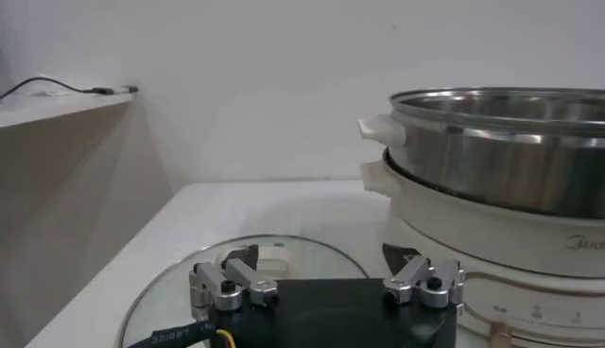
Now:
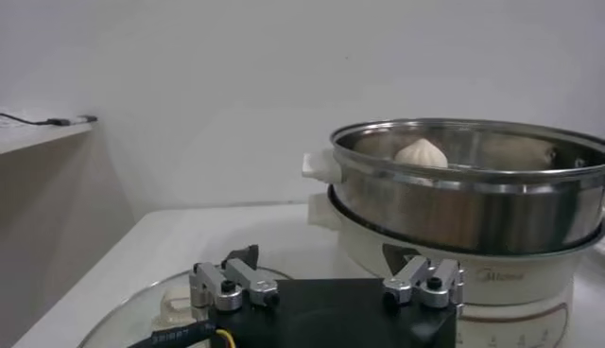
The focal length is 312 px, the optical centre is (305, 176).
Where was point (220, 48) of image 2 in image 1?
[262, 16]
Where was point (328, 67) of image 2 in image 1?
[373, 37]
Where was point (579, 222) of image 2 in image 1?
out of view
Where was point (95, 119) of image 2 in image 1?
[137, 90]
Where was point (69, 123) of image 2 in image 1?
[113, 92]
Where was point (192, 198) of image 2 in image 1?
[229, 171]
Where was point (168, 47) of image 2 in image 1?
[210, 15]
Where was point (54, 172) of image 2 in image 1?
[97, 142]
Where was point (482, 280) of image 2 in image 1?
[568, 247]
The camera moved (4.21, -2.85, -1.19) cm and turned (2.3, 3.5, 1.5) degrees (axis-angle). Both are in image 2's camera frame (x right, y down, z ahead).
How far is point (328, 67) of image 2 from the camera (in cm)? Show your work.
Match in image 1: (373, 37)
Lens distortion: small
Corrected for the turn = (373, 37) rotated by (-2.3, -3.5, -1.5) degrees = (349, 52)
Disparity in x = 349 - 328 = 21 px
Pixels from centre = 349 - 305 = 44 px
Depth = (focal length * move right - pixels from centre * move ahead) / disparity = (312 * 4.21 - 44 * (-1.19)) / 21 = (1313.52 - (-52.36)) / 21 = 1365.88 / 21 = 65.0 cm
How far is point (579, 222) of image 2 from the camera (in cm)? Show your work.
Match in image 1: out of view, so can't triangulate
Depth by eye ≈ 25.3 cm
